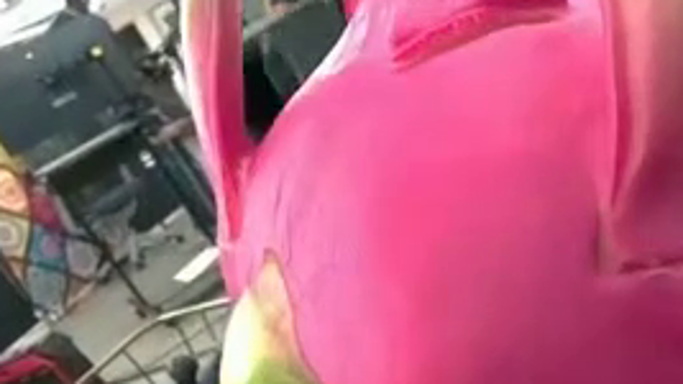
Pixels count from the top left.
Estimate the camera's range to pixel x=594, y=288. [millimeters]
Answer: 68 mm
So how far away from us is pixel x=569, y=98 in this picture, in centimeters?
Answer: 7.4 cm
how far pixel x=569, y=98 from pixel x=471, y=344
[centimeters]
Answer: 2.4 cm
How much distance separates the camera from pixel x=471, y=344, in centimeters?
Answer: 6.9 cm
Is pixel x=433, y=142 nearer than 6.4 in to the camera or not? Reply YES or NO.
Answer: YES
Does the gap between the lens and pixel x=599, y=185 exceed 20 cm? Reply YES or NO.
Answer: NO
